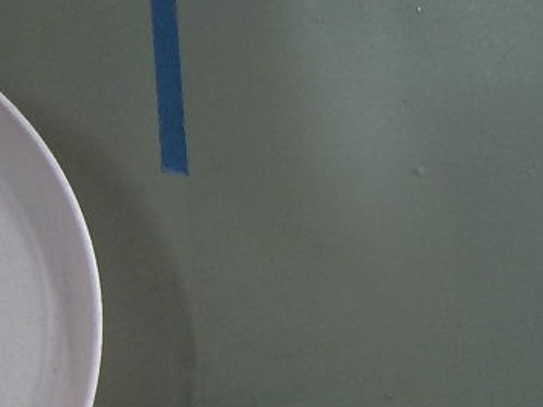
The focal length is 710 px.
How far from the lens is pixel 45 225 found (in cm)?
26.2

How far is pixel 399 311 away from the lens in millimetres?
286

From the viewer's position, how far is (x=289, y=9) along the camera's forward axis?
305 millimetres

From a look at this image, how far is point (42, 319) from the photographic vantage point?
26.3cm

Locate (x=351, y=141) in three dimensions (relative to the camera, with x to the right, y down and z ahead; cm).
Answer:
(3.3, -2.6, 29.7)

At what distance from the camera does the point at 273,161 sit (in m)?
0.29

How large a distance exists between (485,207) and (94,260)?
0.16 metres

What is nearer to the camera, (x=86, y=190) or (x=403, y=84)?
(x=86, y=190)

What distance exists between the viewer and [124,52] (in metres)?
0.29

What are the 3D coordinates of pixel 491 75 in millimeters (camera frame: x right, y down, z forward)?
(97, -57, 309)

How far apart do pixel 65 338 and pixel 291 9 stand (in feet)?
0.52

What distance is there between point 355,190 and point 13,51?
0.471ft

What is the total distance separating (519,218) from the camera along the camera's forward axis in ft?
0.98

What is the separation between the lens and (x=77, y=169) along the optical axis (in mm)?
284

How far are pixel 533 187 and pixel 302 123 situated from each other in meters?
0.10

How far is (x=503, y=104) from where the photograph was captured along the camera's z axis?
30.7 cm

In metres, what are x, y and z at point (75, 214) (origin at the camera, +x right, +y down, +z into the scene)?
(-0.066, 0.004, 0.250)

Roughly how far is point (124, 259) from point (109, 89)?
0.07 metres

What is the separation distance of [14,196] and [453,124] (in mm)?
176

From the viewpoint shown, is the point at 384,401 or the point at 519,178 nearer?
the point at 384,401
